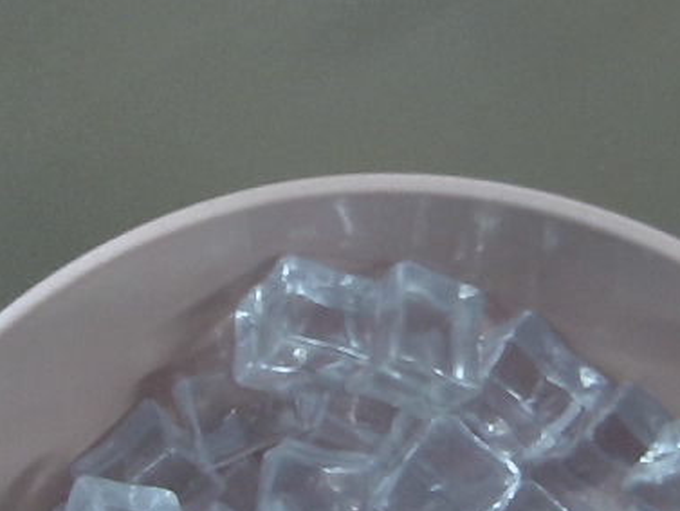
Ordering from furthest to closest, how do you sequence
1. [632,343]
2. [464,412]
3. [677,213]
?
[677,213] → [632,343] → [464,412]

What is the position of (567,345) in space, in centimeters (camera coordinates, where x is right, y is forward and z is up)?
(5.8, 21.7, -2.3)

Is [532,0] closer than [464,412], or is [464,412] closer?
[464,412]

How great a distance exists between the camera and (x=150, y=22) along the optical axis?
25.7cm

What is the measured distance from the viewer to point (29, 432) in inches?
8.41

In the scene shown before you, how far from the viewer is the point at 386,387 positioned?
0.201 metres

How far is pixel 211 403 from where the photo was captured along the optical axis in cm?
20.8

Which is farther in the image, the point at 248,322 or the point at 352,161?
the point at 352,161

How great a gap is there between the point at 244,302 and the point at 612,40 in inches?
5.59

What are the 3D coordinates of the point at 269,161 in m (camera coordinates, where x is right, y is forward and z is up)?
(-0.021, 0.248, 0.028)

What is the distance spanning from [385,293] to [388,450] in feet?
0.131

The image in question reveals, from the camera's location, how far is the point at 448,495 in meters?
0.182

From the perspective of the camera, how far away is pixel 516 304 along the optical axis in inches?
9.03

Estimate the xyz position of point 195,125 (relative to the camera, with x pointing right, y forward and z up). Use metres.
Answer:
(-0.043, 0.250, 0.039)

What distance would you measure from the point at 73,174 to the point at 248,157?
2.03 inches

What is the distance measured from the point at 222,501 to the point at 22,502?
55 millimetres

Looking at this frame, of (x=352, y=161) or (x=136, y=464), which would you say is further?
(x=352, y=161)

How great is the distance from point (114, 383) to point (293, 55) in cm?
11.2

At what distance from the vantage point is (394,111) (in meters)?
0.254

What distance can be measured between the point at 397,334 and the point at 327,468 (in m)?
0.037

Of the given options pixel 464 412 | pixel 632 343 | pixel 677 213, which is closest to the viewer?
pixel 464 412

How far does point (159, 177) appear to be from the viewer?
245 mm

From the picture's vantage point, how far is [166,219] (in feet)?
0.789
